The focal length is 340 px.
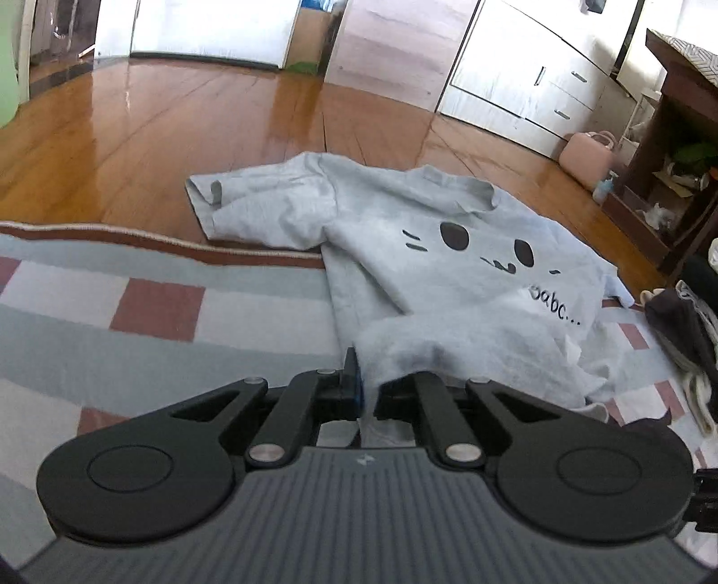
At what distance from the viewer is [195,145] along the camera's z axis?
1.469 feet

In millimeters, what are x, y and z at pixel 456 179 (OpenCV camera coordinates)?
(161, -174, 539)

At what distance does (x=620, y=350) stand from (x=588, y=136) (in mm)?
1192

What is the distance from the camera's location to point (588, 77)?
100.9cm

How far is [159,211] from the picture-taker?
0.315m

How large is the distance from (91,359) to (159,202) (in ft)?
0.694

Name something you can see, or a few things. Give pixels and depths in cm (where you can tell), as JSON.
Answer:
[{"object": "dark wooden shelf", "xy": [673, 134]}, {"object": "grey T-shirt", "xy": [448, 279]}, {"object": "wooden floor", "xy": [179, 117], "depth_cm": 52.2}, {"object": "pink bag", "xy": [588, 155], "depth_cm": 109.0}]

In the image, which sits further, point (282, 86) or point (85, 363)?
point (282, 86)

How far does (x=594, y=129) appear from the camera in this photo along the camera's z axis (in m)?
1.173

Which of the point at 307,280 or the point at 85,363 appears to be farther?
the point at 307,280

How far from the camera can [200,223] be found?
0.318 metres

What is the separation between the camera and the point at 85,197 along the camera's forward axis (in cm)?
29.5

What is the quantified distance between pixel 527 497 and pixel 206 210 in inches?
14.33

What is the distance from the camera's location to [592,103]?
1.101 metres

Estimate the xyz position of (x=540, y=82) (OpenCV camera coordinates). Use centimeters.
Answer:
(73.3, -81.2, 105.5)

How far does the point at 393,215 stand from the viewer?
415 millimetres

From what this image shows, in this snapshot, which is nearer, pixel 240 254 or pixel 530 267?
pixel 240 254

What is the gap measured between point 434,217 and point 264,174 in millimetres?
232
